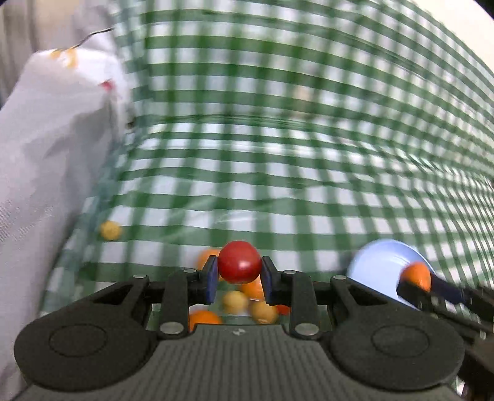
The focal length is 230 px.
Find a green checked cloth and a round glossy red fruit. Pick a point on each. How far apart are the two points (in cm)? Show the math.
Green checked cloth: pixel (307, 131), depth ≈ 48.1 cm
Round glossy red fruit: pixel (239, 261), depth ≈ 14.0 cm
Difference in the image plane ≈ 25.1 cm
Depth difference = 48.1 − 14.0 = 34.1 cm
Total distance = √(difference in the image plane² + depth difference²) = √(25.1² + 34.1²) = 42.3 cm
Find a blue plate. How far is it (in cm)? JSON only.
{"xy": [376, 266], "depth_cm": 29.2}
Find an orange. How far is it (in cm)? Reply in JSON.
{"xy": [204, 316], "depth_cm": 21.2}
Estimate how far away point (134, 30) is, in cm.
30.0
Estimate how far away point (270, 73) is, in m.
0.41
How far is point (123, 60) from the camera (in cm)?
32.5
